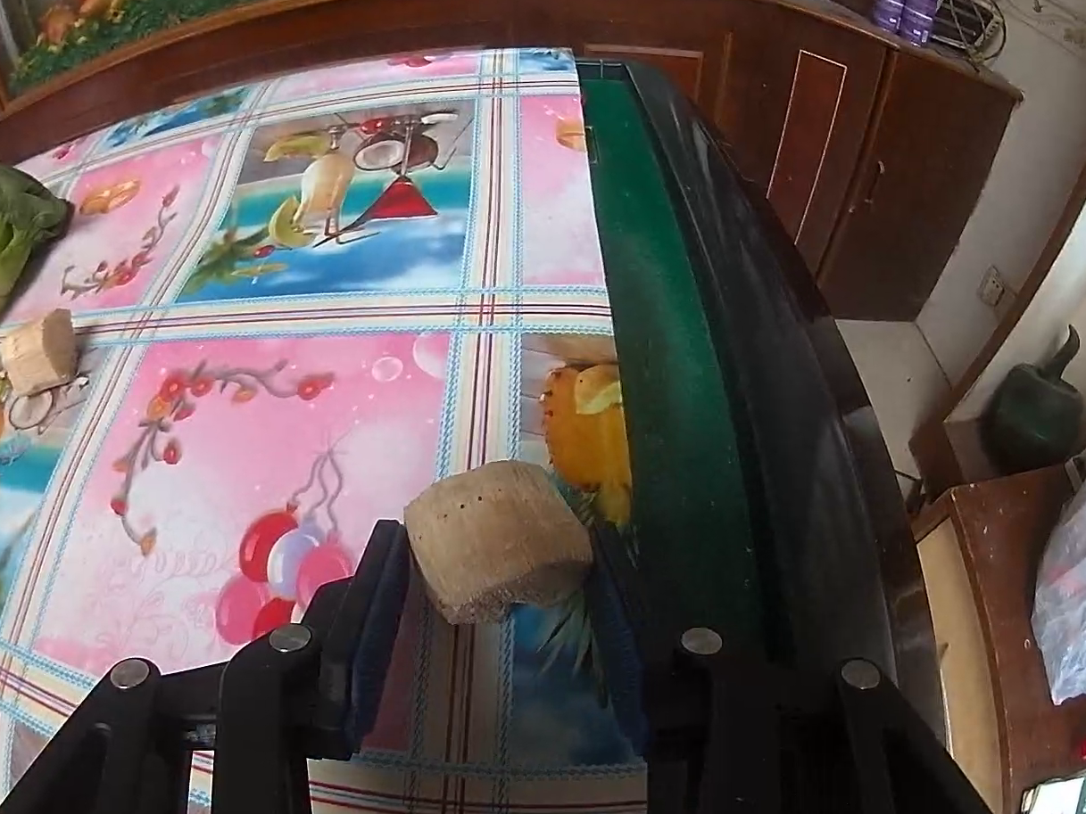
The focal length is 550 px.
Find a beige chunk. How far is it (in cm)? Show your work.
Position in the image: (495, 539)
Opposite edges: (419, 568), (575, 515)
Size in pixels = √((575 − 419)² + (568 − 515)²) = 165 px
Physical size ≈ 3.3 cm
Depth = focal length × physical size ÷ size in pixels = 550 × 3.3 ÷ 165 = 11.0 cm
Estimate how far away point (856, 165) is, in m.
0.84
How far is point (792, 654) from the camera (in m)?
0.10
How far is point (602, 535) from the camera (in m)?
0.11
